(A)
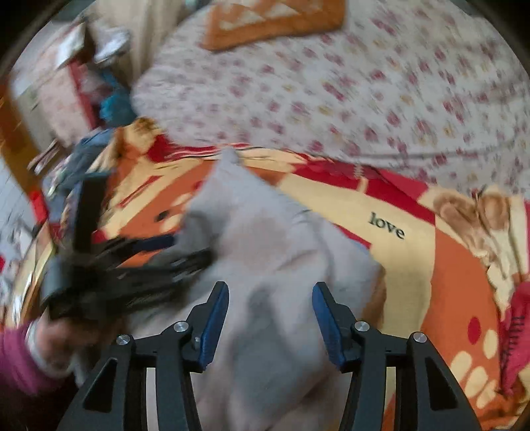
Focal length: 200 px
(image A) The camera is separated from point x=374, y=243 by 23.1 centimeters.
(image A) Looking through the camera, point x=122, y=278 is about 12.2 centimeters away.
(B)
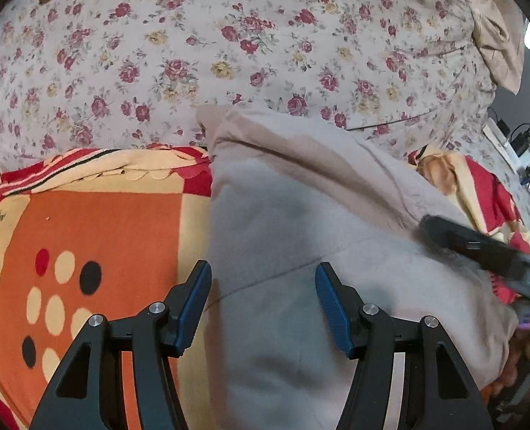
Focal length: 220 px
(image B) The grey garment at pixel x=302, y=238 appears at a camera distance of 13.4 centimeters.
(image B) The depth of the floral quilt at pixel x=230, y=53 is 21.1 centimeters.
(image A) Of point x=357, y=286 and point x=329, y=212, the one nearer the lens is point x=357, y=286.
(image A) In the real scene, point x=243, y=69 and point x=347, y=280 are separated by 54.7 centimeters, point to point.
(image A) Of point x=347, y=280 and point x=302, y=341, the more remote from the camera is point x=347, y=280.
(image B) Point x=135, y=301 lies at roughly 14.8 centimeters from the camera.
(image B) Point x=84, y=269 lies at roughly 15.3 centimeters from the camera.
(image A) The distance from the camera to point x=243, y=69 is 40.2 centimeters.
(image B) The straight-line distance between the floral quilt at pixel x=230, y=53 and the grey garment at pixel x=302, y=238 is 23.3 centimeters.
